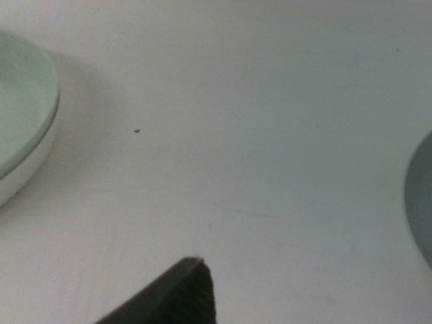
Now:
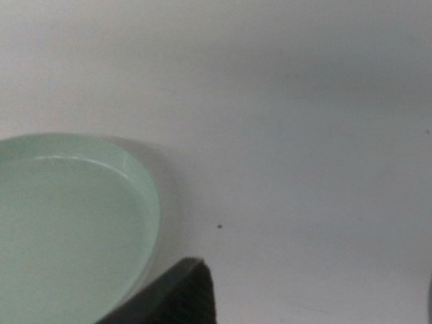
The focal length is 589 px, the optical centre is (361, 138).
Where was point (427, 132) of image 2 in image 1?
[398, 50]
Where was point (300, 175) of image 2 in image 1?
[246, 85]
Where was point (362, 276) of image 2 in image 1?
[318, 180]
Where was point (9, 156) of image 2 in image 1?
out of view
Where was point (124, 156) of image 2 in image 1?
[26, 56]
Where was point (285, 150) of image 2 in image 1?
[228, 62]
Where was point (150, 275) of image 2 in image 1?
[40, 177]
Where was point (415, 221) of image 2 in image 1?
[385, 128]
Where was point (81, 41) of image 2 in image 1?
out of view
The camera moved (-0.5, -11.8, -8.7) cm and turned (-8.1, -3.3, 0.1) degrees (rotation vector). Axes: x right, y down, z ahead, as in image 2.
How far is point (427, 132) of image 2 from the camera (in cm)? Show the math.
In image 1: (398, 50)
Lens distortion: small
Corrected for the turn = (398, 50) rotated by (8.1, 3.3, -0.1) degrees = (434, -38)
Parallax in y = -38 − 132 = -170 px
Pixels from centre = -38 − 138 = -176 px
Depth = (focal length × move down − pixels from centre × move ahead) / parallax = (589 × (-11.8) − (-176) × (-8.7)) / (-170) = (-6950.2 − 1531.2) / (-170) = -8481.4 / (-170) = 49.9 cm
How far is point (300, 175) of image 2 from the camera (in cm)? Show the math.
In image 1: (246, 85)
Lens distortion: small
Corrected for the turn = (246, 85) rotated by (8.1, 3.3, -0.1) degrees = (279, 0)
Parallax in y = 0 − 175 = -175 px
Pixels from centre = 0 − 138 = -138 px
Depth = (focal length × move down − pixels from centre × move ahead) / parallax = (589 × (-11.8) − (-138) × (-8.7)) / (-175) = (-6950.2 − 1200.6) / (-175) = -8150.8 / (-175) = 46.6 cm
